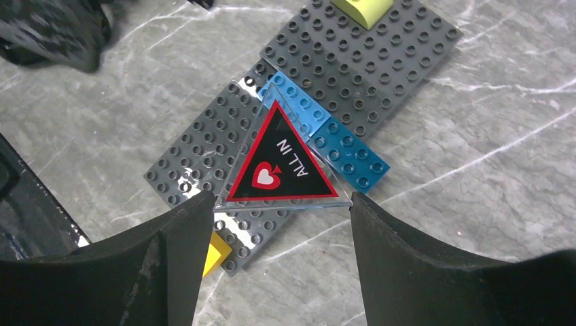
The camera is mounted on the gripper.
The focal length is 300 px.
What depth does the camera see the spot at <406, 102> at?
26.9 cm
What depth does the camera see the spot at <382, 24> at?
25.7 cm
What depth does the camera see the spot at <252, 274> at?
27.2 cm
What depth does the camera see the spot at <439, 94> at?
26.5 cm
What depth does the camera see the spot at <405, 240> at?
8.4 cm
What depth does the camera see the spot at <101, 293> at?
6.1 cm
